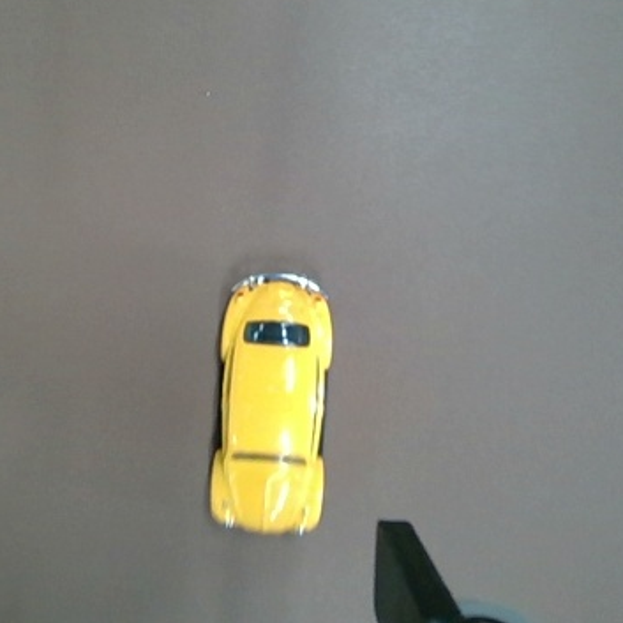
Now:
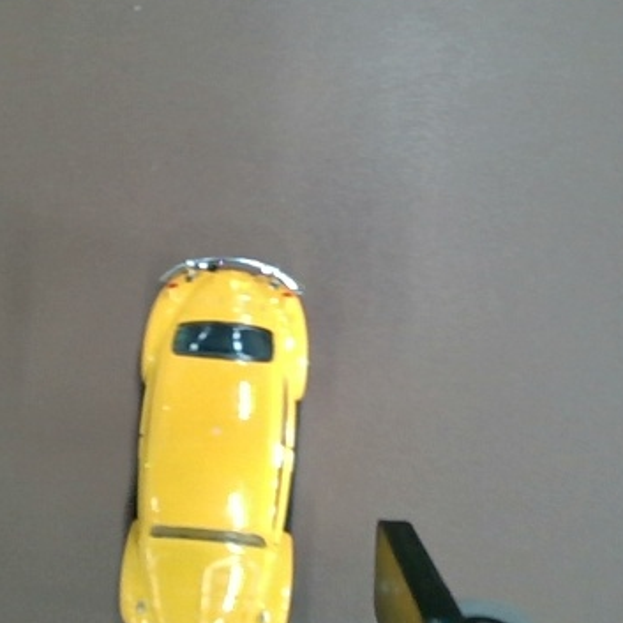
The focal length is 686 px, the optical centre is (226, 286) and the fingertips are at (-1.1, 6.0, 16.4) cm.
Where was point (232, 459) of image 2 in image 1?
[283, 411]
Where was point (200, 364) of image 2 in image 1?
[260, 349]
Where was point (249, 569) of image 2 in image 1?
[295, 480]
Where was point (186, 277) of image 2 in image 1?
[249, 288]
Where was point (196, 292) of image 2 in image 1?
[256, 298]
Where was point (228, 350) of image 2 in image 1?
[279, 339]
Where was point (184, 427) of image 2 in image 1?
[252, 391]
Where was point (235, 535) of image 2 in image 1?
[286, 457]
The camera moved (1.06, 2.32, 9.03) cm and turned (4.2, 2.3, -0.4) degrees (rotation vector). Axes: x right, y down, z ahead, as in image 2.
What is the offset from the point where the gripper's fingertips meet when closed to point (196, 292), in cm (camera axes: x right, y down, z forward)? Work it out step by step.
Same point in image 1: (256, 298)
Lens distortion: small
With the camera's turn undone = (256, 298) rotated by (-4.2, -2.3, 0.4) degrees = (228, 349)
Shift in y = 349 - 292 = 57 px
Pixels from centre = 349 - 286 = 63 px
Depth = (focal length * move down - pixels from centre * move ahead) / shift = (686 * 2.32 - 63 * 9.03) / 57 = (1591.52 - 568.89) / 57 = 1022.63 / 57 = 17.9 cm
Right of the camera = (x - centre x) * depth / focal length = (196 - 226) * 17.9 / 686 = -0.8 cm
Down from the camera = (y - centre y) * depth / focal length = (292 - 286) * 17.9 / 686 = 0.2 cm
Offset = (right, down, depth) - fingertips = (-0.8, 0.2, 17.9) - (-1.1, 6.0, 16.4) = (0.3, -5.8, 1.5) cm
Between the fingers? no
